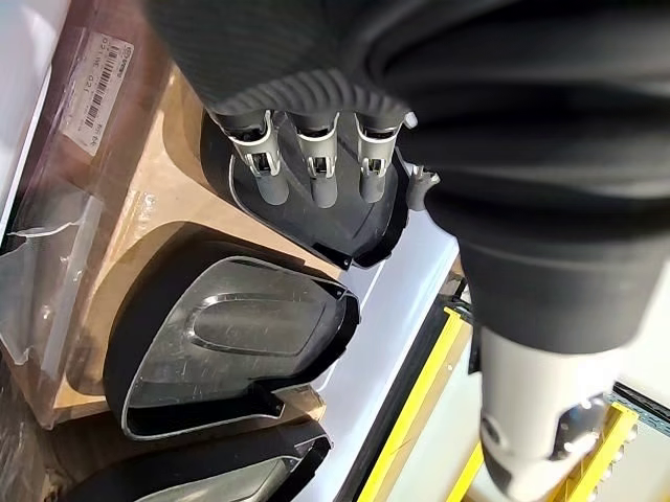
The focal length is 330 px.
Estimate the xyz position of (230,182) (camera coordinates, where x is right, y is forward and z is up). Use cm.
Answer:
(-7.0, 20.7, 5.5)

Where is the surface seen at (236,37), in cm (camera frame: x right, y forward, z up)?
(-2.2, 6.8, 4.8)

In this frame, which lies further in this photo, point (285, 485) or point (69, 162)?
point (285, 485)

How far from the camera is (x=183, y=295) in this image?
0.221m

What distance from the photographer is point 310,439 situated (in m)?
0.386

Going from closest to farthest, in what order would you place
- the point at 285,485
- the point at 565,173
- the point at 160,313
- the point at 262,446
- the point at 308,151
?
the point at 565,173 → the point at 308,151 → the point at 160,313 → the point at 262,446 → the point at 285,485

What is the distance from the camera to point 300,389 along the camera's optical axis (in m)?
0.436

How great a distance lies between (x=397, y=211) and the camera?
0.478m

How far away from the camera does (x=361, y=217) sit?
1.401 ft

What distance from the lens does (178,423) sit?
0.894 ft

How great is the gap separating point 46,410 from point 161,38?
288mm

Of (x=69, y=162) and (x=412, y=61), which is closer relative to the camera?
(x=412, y=61)

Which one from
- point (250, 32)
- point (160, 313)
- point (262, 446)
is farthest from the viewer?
point (262, 446)

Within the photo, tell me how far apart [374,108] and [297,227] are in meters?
0.246

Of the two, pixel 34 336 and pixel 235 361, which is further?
pixel 235 361

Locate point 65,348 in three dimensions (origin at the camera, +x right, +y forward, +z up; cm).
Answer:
(-19.9, 23.6, -5.7)

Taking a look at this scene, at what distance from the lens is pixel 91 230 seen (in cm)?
23.2

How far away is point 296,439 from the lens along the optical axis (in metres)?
0.371

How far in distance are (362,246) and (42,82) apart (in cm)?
36.0

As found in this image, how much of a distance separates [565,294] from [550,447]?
1.39 inches

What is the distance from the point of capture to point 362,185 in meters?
0.182

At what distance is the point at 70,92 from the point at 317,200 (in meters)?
0.230

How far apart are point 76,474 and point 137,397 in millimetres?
59
